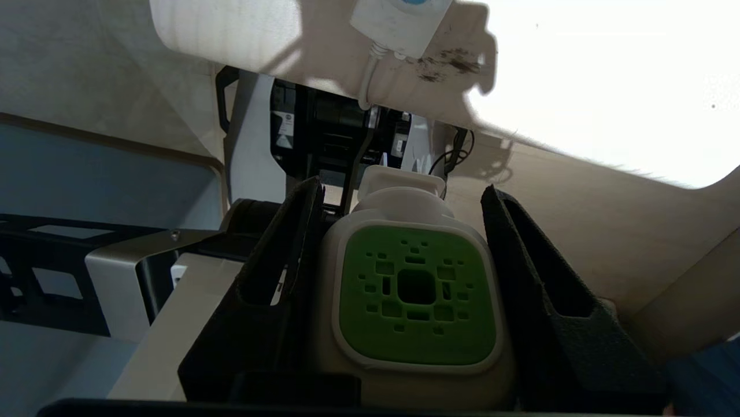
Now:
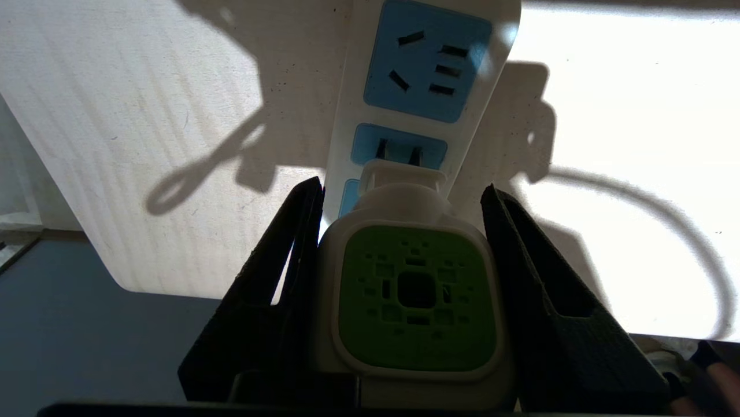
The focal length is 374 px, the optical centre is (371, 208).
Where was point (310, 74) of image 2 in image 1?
out of view
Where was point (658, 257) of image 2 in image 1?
[633, 60]
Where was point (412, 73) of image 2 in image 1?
out of view
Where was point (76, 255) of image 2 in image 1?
[27, 139]
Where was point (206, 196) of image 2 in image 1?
out of view
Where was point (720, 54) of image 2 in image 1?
out of view
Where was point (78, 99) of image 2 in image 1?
out of view
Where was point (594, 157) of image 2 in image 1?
out of view
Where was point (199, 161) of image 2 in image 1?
out of view
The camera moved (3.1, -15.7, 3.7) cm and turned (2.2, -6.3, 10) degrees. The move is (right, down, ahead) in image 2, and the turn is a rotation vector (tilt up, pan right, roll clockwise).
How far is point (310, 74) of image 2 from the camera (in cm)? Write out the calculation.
Match in image 1: out of view, so can't triangulate
Estimated depth ≈ 15.7 cm
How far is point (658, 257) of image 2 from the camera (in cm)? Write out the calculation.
Match in image 1: (633, 60)
Lens distortion: small
Without the rotation = (633, 60) rotated by (-2.2, 6.3, -10) degrees = (662, 15)
Parallax in y = 15 − 257 = -242 px
Pixels from centre = 15 − 208 = -193 px
Depth = (focal length × move down − pixels from centre × move ahead) ÷ parallax = (374 × (-15.7) − (-193) × 3.7) ÷ (-242) = (-5871.8 − (-714.1)) ÷ (-242) = -5157.7 ÷ (-242) = 21.3 cm
